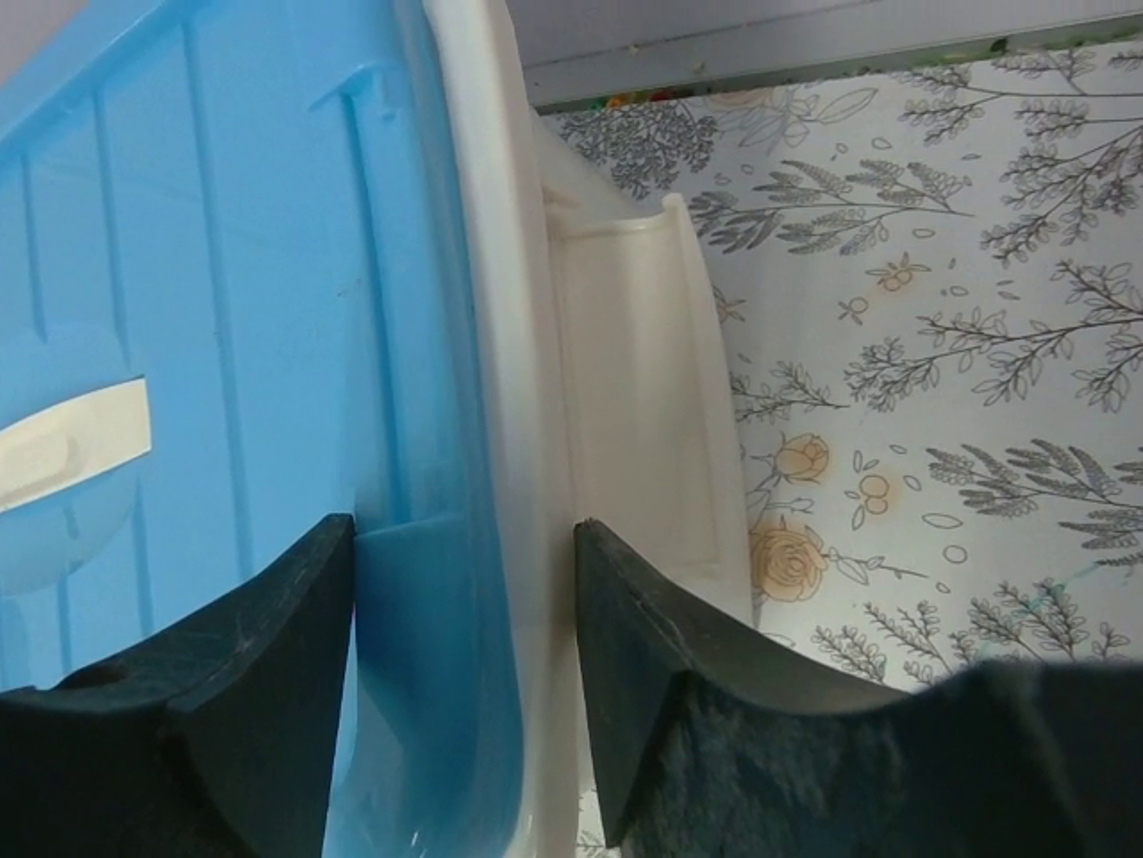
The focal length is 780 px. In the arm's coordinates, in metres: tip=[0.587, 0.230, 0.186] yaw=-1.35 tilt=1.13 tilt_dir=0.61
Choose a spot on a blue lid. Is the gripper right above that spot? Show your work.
Blue lid: pixel (175, 224)
Where the gripper would land: (465, 532)
Offset right in the image ≈ -0.078 m
Offset up in the image ≈ 0.077 m
Image right, in the arm's axes = (cos(yaw), sin(yaw)) = (cos(-1.35), sin(-1.35)) = (0.219, -0.976)
Image up, in the arm's axes = (-sin(yaw), cos(yaw)) = (0.976, 0.219)
Move = offset right · image right + offset up · image up = -0.078 · (0.219, -0.976) + 0.077 · (0.976, 0.219) = (0.058, 0.093) m
New position = tip + move = (0.587, 0.230) + (0.058, 0.093) = (0.645, 0.323) m
Distance to move = √(0.058² + 0.093²) = 0.110 m
Lined up (within 0.02 m)? 0.110 ≥ 0.02, so no
